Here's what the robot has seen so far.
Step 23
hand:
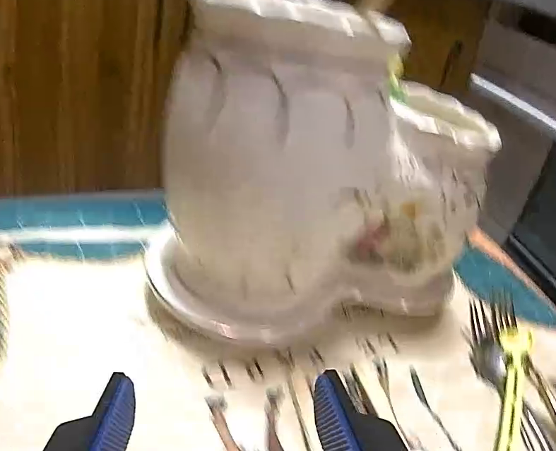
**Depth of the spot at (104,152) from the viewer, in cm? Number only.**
102.1

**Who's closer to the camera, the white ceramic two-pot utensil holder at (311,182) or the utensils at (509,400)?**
white ceramic two-pot utensil holder

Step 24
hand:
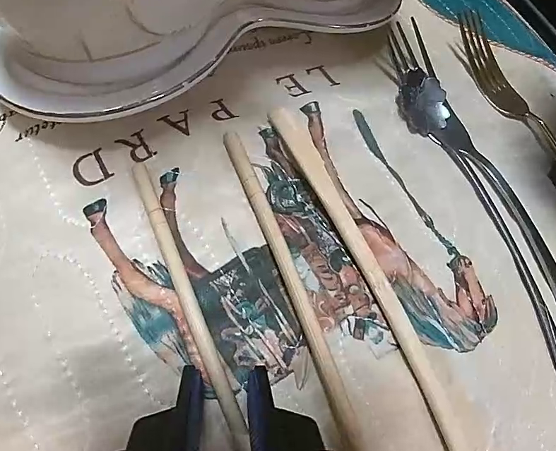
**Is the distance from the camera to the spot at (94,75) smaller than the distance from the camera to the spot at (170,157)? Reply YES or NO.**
YES.

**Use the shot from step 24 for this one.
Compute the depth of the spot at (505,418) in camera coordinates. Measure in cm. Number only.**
13.3

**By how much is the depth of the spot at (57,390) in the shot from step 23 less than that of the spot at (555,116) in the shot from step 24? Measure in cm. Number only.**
4.9

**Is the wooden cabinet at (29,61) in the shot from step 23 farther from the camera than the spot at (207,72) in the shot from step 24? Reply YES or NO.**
YES.

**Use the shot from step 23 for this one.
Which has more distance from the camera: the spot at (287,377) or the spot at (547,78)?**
spot at (547,78)

